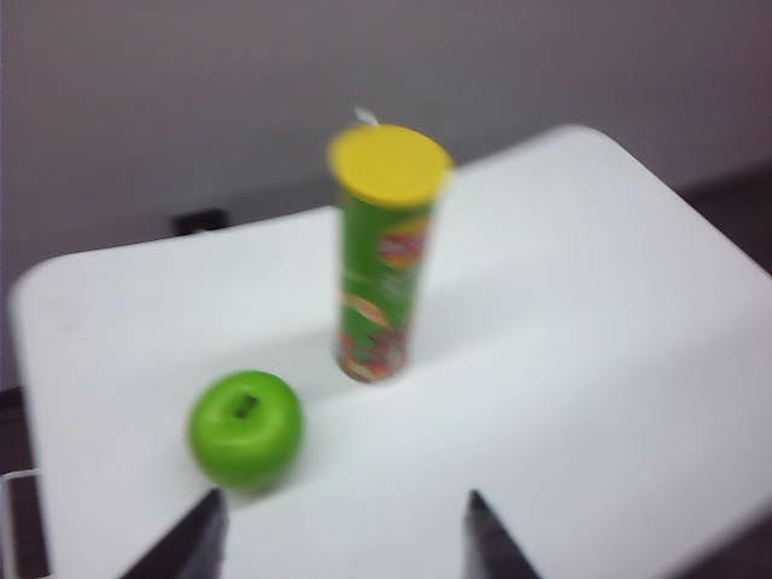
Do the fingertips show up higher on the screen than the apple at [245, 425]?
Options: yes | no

no

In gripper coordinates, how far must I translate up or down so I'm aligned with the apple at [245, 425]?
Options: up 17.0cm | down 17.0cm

down 17.0cm

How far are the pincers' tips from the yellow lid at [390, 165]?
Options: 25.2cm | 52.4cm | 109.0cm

25.2cm

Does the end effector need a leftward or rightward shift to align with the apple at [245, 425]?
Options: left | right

left

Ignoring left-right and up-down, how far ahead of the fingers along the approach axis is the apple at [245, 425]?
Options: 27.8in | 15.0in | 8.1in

8.1in

